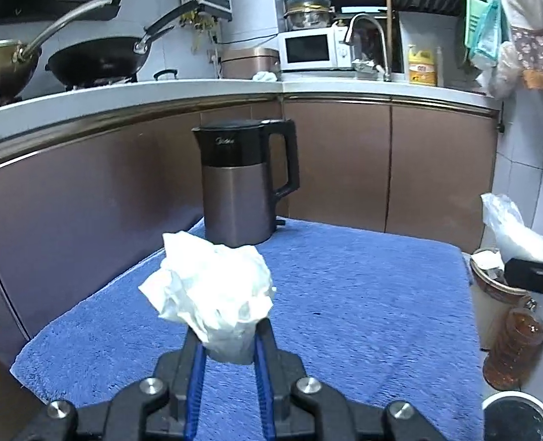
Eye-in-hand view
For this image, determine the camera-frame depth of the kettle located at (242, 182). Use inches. 22.7 in
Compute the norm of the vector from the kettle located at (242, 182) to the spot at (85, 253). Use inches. 12.4 in
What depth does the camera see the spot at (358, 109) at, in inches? 44.5 in
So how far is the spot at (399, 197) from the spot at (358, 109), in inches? 15.3 in
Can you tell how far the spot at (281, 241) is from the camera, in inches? 24.7 in
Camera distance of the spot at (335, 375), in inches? 12.2 in
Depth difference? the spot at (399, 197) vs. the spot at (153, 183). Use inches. 23.5 in
